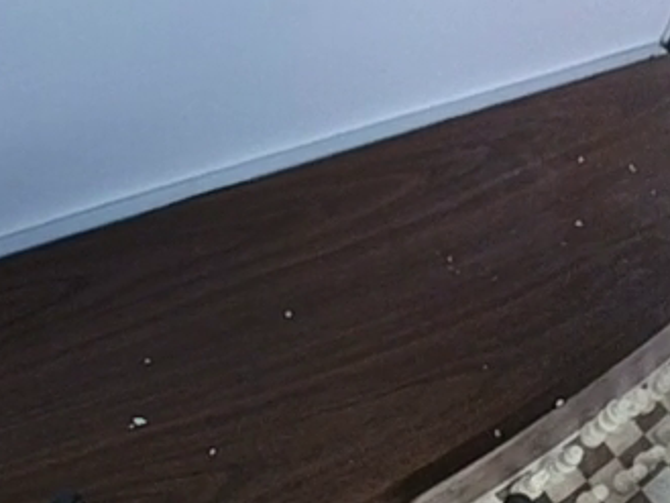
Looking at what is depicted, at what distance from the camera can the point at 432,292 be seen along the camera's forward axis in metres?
0.544

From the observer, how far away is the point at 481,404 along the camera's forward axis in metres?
0.490

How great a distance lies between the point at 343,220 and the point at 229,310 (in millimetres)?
128

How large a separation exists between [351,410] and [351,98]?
0.960 ft

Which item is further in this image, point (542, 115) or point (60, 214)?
point (542, 115)

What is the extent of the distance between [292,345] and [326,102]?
9.22 inches

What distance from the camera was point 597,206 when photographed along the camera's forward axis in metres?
0.619

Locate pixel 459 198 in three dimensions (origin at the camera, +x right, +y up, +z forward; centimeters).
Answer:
(11.1, 4.6, 60.6)

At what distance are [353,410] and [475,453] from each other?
92 mm

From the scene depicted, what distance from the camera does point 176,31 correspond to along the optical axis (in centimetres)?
47.7

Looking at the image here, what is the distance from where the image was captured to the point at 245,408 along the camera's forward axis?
18.54 inches

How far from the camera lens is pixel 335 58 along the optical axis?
577 mm

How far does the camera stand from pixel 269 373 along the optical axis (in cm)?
48.9

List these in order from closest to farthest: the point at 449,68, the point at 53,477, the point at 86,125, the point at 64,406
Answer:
the point at 53,477 < the point at 64,406 < the point at 86,125 < the point at 449,68

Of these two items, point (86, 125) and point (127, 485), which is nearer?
point (127, 485)

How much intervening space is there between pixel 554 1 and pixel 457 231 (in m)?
0.282

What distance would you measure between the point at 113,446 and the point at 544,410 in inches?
12.21

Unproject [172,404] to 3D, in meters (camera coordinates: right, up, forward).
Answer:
(-0.113, -0.108, 0.466)

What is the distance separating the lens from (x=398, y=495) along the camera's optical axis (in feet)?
1.456

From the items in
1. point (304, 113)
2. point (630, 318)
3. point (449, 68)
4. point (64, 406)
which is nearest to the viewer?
point (64, 406)

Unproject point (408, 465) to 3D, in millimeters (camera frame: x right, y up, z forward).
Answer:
(51, -147, 458)

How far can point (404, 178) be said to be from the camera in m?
0.614

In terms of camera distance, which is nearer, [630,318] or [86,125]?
[86,125]
